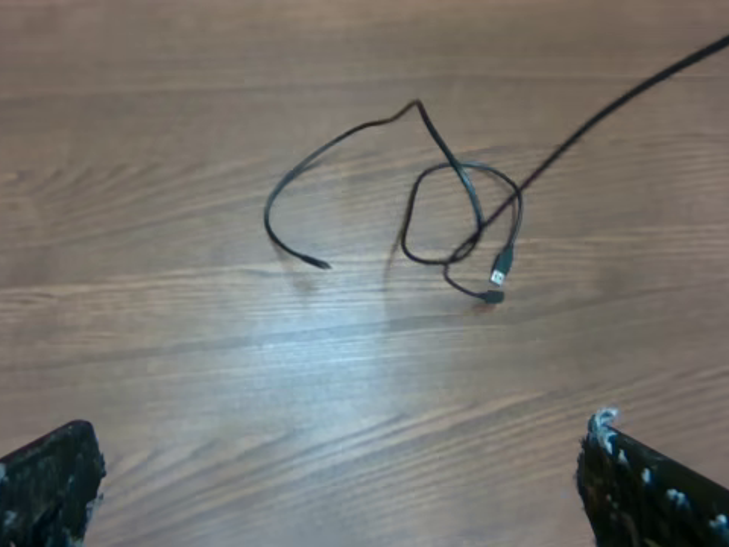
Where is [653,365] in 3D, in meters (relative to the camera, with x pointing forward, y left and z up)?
(0.535, -0.308, -0.098)

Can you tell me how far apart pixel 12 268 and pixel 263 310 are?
9.44 inches

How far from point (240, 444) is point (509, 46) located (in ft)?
1.864

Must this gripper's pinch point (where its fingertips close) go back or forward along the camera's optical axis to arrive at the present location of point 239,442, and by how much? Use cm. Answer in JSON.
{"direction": "forward", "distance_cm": 34.6}

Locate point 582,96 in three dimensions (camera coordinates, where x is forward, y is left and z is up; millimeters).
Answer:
(630, -273, 223)

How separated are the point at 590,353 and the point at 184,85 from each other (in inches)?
20.70

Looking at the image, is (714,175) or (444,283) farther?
(714,175)

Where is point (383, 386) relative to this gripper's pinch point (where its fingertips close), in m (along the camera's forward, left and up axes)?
(0.384, -0.023, -0.076)

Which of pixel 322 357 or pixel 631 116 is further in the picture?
pixel 631 116

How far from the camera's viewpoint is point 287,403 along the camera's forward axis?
45.9 centimetres

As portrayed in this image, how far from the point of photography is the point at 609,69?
25.67 inches

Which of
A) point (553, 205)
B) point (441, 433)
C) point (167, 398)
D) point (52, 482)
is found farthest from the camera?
point (553, 205)

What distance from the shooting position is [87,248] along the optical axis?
467mm

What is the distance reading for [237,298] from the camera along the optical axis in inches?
18.87

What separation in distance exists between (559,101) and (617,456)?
0.624 metres

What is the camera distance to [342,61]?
0.585 meters

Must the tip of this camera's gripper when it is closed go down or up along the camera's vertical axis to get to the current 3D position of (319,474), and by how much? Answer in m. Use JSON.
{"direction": "down", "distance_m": 0.149}

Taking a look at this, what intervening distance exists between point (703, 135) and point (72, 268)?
0.757m

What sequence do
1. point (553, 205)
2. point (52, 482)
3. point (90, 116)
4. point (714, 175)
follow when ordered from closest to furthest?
point (52, 482) < point (90, 116) < point (553, 205) < point (714, 175)

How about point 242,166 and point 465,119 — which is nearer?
point 242,166

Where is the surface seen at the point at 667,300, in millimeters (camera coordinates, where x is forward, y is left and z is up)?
(563, -338, -30)

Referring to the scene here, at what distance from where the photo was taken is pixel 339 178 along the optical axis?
1.763ft

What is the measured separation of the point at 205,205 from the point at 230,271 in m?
0.075

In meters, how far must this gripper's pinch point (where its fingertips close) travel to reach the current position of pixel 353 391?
0.386

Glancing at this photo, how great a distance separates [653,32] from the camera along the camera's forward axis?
0.686m

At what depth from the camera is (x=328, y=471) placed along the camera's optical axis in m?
0.447

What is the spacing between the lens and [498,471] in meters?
0.474
